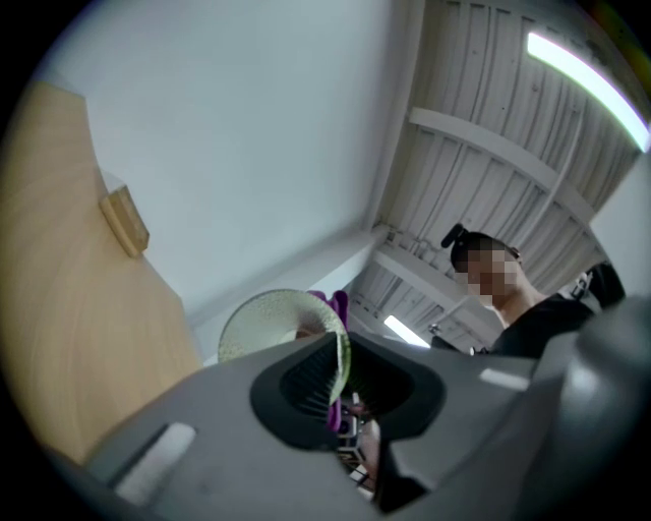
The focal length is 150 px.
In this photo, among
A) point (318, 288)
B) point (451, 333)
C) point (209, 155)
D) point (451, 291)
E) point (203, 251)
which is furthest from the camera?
point (451, 333)

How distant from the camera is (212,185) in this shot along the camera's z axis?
1.567 ft

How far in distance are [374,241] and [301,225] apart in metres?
0.89

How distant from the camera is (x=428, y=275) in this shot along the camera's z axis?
4.988 feet

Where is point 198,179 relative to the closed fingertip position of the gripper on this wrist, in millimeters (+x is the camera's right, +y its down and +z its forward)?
(-503, -347, 317)

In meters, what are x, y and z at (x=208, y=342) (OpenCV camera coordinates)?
(-0.749, 0.512, 0.708)

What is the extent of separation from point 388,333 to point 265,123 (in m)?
3.20

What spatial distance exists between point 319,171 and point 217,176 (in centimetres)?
54.8

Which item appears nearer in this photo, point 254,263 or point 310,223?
point 254,263

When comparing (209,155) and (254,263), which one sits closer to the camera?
(209,155)

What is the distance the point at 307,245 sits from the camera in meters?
1.16

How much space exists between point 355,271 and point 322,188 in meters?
0.99

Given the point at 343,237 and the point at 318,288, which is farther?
the point at 343,237

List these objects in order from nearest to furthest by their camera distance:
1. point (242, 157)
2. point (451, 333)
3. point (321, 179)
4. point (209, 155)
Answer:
point (209, 155), point (242, 157), point (321, 179), point (451, 333)

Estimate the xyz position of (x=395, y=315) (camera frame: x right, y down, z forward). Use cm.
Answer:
(107.7, 98.3, 239.4)

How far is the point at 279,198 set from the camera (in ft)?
2.46

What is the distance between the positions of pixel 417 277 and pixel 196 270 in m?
1.83

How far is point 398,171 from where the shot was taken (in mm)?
1251

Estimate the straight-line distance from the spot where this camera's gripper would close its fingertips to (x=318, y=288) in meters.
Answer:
1.12

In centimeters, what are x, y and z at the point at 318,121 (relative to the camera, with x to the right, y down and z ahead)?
(-6.3, -67.7, 60.7)

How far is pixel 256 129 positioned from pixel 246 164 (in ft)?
0.48

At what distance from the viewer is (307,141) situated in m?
0.65

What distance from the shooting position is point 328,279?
1234 mm

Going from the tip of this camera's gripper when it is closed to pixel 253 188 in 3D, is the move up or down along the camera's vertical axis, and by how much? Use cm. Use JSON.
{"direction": "up", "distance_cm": 37.0}

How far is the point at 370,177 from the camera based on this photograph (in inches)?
47.39

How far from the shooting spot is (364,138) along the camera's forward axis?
2.884 ft

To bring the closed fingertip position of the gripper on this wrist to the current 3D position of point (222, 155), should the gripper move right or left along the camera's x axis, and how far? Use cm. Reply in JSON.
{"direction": "left", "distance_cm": 41.8}
